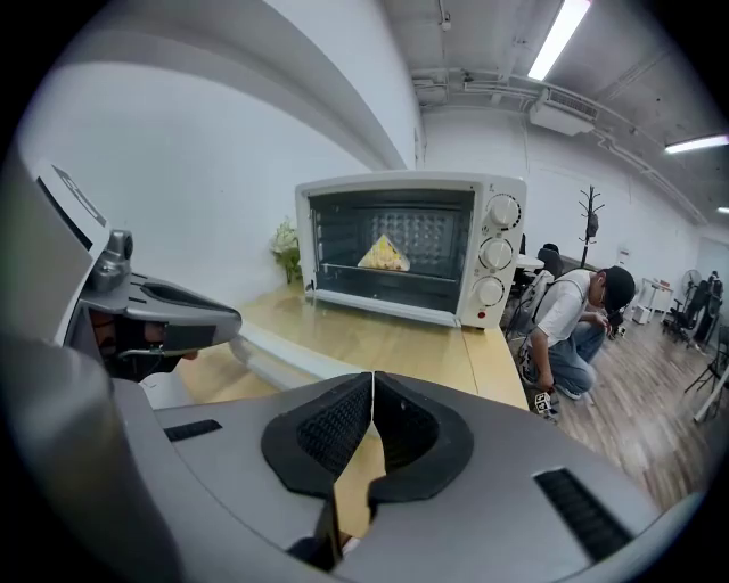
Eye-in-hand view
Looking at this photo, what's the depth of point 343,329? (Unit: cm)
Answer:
Looks like 31.6cm.
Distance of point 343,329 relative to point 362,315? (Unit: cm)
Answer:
~6.0cm
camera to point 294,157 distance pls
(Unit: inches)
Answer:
I'd say 18.7in.
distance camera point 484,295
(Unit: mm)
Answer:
I'd say 249mm.
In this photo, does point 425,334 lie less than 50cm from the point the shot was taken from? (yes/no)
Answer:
Yes.
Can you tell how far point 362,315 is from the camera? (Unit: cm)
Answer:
Approximately 36.0cm.
